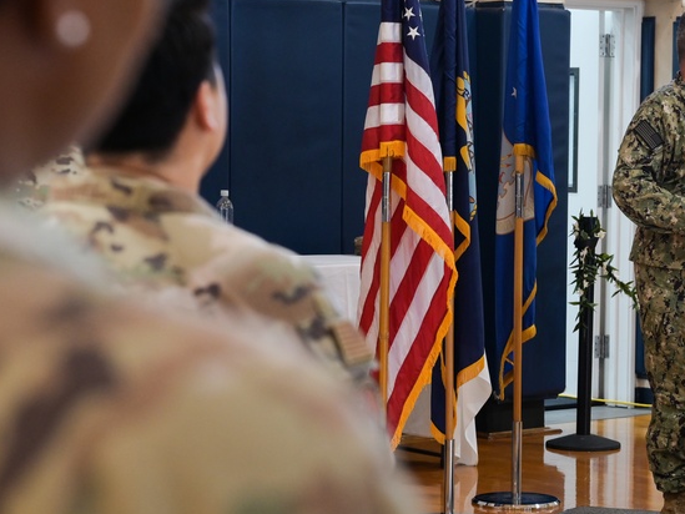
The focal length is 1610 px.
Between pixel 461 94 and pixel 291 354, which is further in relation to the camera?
pixel 461 94

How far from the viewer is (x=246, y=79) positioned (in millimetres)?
7522

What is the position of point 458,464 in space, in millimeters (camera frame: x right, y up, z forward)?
(531, -949, 7376)

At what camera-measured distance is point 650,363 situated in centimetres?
566

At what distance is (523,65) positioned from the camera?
6.76 m

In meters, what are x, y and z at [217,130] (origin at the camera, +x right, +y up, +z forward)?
(-0.13, 0.14, 1.73)

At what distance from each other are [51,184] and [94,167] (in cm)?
15

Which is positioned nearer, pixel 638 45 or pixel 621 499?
pixel 621 499

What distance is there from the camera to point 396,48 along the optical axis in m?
6.15

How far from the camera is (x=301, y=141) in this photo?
7.65 meters

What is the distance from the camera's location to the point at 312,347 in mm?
1541

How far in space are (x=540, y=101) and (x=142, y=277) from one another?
5.20 m

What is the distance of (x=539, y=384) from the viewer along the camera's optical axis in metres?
8.29

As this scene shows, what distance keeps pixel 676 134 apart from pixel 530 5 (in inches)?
57.3

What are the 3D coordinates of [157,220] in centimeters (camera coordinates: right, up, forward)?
(-19, 4, 164)

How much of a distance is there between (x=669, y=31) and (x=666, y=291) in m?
3.59

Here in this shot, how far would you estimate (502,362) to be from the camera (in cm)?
696

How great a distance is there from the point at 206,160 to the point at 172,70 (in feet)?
0.33

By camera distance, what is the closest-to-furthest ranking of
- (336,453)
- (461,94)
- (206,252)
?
(336,453) < (206,252) < (461,94)

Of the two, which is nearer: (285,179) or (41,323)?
(41,323)

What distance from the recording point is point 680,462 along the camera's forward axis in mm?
5681

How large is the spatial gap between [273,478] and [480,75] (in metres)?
7.69

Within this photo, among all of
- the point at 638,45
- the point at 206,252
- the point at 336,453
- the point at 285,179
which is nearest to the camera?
the point at 336,453
